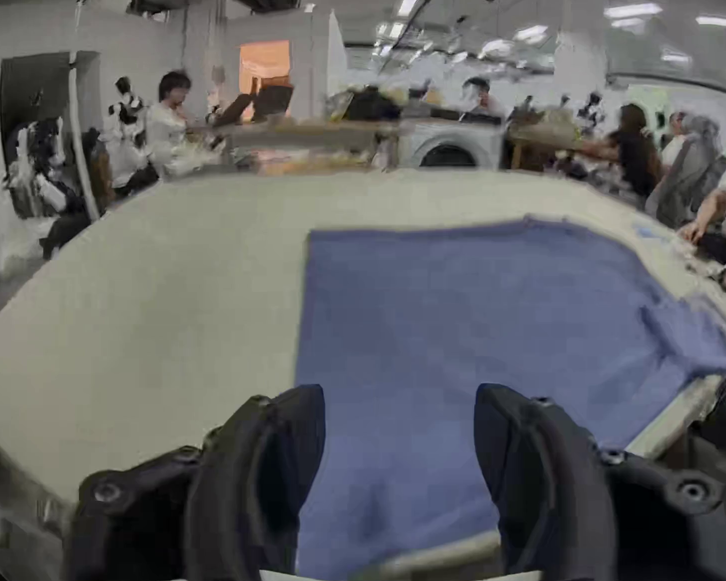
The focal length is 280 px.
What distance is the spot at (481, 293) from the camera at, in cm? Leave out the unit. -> 37
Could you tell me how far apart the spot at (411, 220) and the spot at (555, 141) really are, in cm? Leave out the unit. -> 139
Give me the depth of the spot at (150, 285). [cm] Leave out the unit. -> 39
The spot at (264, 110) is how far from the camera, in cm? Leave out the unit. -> 124
